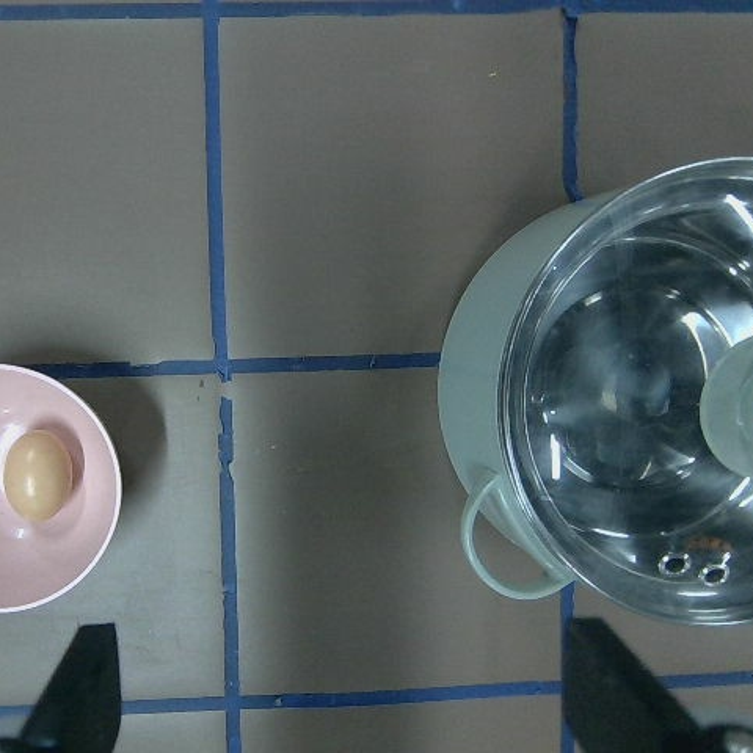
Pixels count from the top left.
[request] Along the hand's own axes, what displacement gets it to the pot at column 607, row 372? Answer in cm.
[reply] right 19.9 centimeters, up 2.9 centimeters, forward 31.0 centimeters
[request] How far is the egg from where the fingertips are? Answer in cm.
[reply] 34.5 centimeters
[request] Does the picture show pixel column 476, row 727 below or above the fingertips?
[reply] below
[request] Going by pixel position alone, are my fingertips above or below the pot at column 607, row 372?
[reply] below
